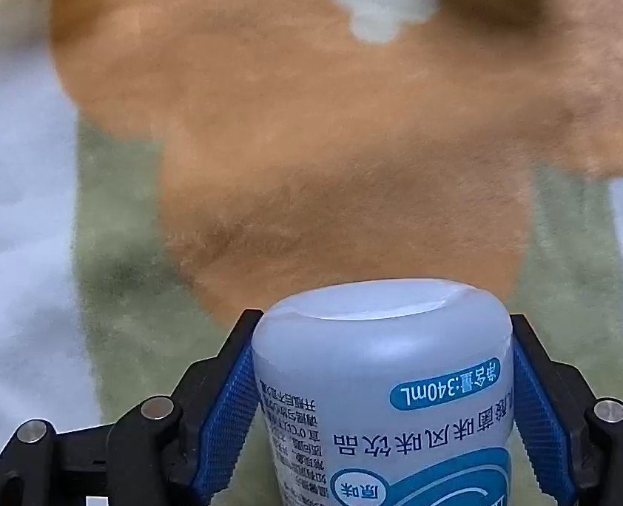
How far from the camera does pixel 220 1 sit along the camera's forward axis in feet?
0.484

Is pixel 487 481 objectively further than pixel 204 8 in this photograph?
No

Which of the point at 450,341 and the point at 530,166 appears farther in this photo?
the point at 530,166

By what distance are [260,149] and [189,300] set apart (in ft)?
0.177

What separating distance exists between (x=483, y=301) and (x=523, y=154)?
8.5 centimetres

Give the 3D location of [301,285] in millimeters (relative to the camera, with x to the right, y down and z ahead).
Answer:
(-3, 11, 147)

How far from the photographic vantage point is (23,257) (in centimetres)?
14.1

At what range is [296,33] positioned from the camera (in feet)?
0.487

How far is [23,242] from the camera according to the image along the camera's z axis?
14.1cm

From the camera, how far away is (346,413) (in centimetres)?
7.8

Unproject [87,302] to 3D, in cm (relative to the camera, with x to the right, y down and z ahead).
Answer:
(-7.7, 1.8, 14.2)

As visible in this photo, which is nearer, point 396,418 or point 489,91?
point 396,418

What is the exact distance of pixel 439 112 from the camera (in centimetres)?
14.9

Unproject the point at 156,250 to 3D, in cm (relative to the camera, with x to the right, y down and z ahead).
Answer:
(-5.1, 0.0, 14.4)

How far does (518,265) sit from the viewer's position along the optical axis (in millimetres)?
148

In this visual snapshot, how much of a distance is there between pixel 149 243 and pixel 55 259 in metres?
0.037

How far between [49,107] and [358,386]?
14.6 centimetres

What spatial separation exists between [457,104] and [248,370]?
113 mm

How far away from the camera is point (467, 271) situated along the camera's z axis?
14.8 centimetres

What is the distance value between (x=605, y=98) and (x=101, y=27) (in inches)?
7.95

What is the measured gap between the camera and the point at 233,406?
9.2 centimetres
